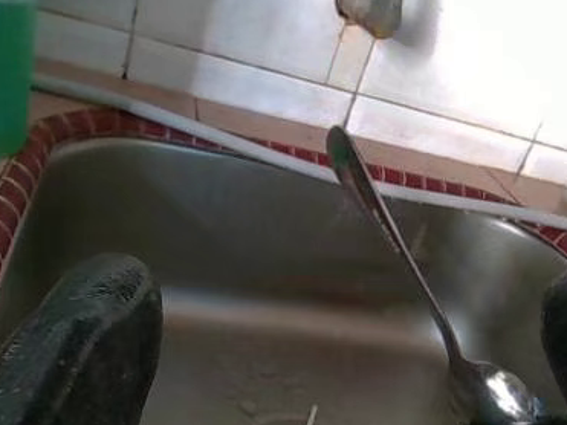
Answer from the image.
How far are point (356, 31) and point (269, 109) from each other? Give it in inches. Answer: The vector from point (356, 31) to point (269, 109) has a length of 4 in.
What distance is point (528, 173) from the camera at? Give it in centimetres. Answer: The z-distance from the camera to point (528, 173) is 62 cm.
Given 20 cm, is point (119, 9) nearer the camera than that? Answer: No
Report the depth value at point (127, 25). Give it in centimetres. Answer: Point (127, 25) sits 49 cm from the camera.
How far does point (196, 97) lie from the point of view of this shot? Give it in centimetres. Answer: The depth of point (196, 97) is 52 cm.
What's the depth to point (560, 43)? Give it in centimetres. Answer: Point (560, 43) has a depth from the camera of 56 cm.
